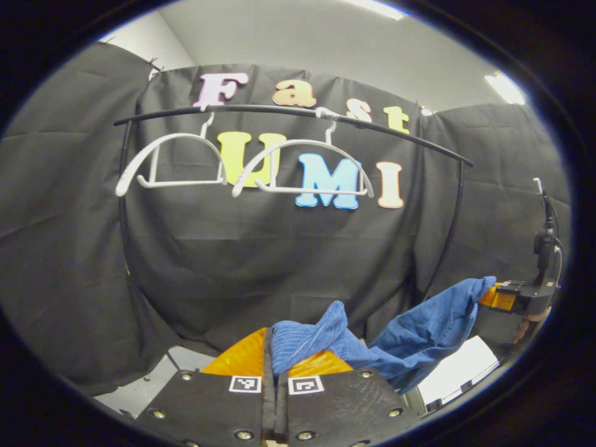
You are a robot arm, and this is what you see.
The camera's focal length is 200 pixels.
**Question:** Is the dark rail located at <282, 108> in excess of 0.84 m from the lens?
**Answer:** Nope.

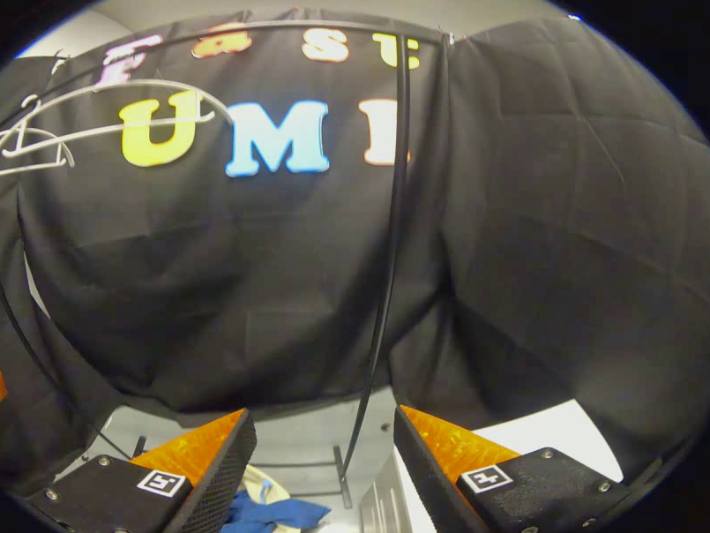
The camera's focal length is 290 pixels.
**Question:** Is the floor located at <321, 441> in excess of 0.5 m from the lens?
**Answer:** Yep.

